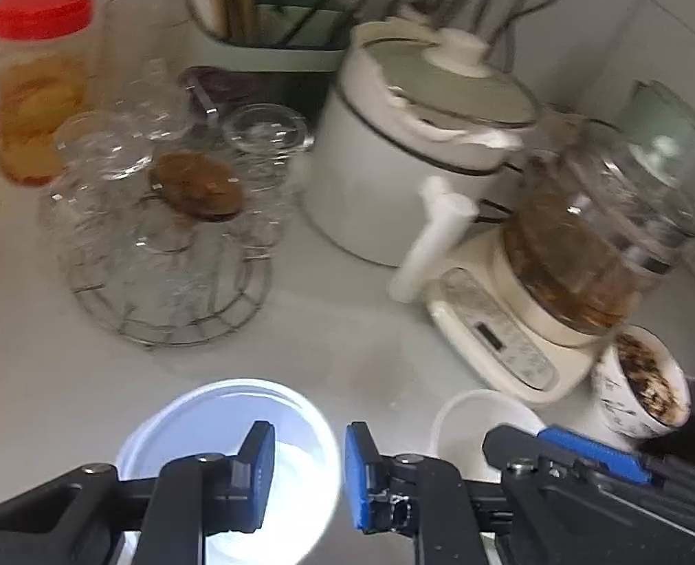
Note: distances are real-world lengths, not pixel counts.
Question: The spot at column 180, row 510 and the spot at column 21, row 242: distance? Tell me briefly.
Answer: I'd say 37.5 centimetres.

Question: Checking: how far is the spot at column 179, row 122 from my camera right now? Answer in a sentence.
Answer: The camera is 33.1 centimetres from the spot at column 179, row 122.

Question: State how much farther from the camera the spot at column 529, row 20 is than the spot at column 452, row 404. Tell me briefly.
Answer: Roughly 34.1 centimetres.

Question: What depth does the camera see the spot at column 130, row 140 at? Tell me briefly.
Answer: Roughly 28.6 centimetres.

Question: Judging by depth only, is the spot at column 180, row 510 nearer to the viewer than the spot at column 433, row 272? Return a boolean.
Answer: true

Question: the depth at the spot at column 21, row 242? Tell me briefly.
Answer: It's roughly 35.9 centimetres from the lens.

